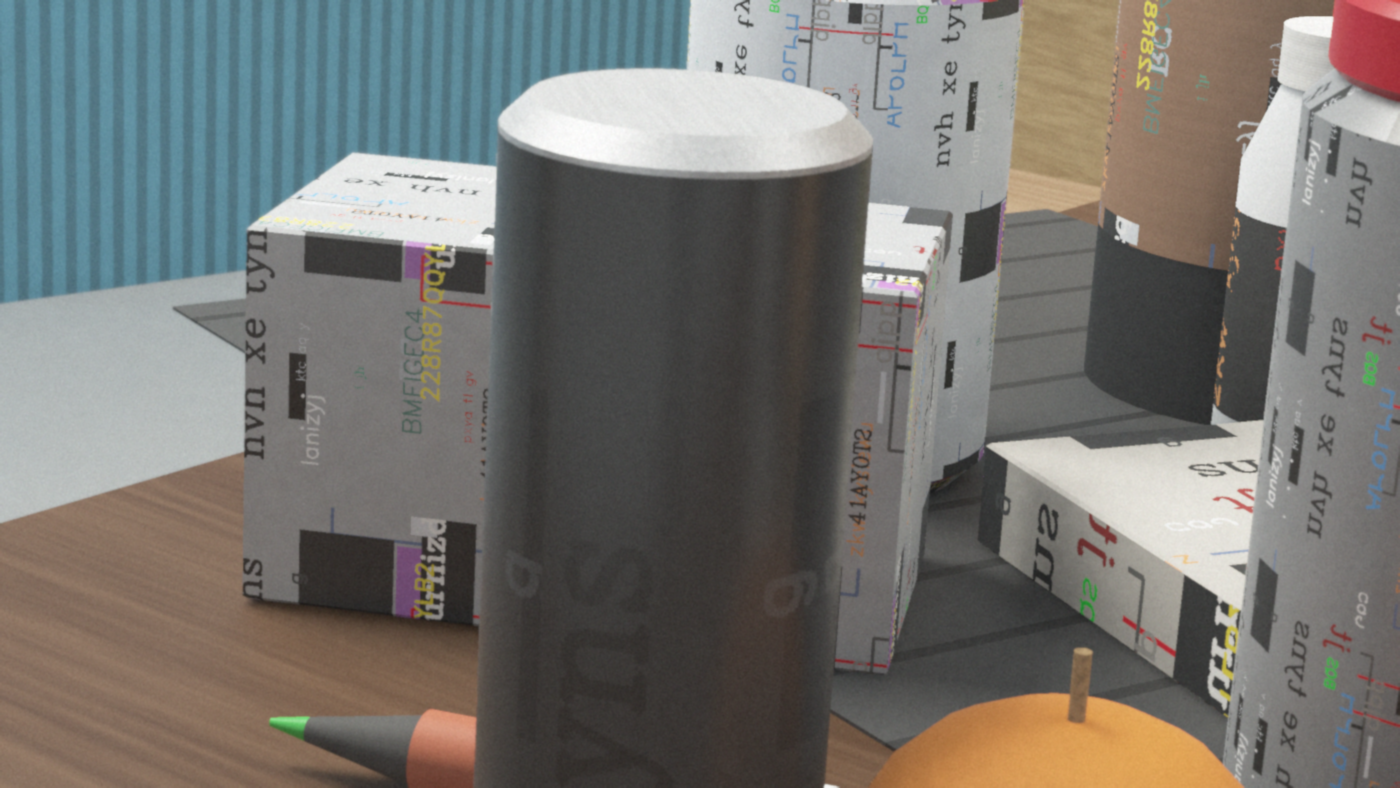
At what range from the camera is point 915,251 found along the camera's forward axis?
0.57 meters

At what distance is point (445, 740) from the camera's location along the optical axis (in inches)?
19.48

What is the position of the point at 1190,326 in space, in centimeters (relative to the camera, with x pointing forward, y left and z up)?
(72.6, -12.1, 1.7)

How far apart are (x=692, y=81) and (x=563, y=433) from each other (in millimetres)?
58

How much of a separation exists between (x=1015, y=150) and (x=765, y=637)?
436.3cm

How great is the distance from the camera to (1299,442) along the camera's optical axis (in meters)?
0.48

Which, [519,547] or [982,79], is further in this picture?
[982,79]

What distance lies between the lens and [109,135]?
13.378ft

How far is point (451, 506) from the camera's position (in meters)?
0.57

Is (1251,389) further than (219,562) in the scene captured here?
Yes

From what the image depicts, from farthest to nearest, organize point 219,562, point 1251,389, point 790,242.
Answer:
point 1251,389 → point 219,562 → point 790,242

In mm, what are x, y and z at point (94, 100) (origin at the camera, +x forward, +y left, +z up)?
(4049, 834, 404)

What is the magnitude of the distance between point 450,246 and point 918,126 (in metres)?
0.12

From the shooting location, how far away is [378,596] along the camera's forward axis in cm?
57.7

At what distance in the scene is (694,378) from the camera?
39.9 centimetres

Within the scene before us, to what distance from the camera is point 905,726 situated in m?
0.54

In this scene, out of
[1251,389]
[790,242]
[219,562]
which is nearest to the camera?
[790,242]

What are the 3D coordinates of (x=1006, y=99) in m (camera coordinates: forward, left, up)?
(0.646, -0.067, 0.065)

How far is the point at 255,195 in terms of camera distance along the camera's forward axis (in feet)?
13.96

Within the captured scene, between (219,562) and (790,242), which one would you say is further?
(219,562)

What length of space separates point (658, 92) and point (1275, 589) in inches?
5.60

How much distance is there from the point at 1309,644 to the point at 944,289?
149 mm

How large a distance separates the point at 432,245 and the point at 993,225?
0.498 ft
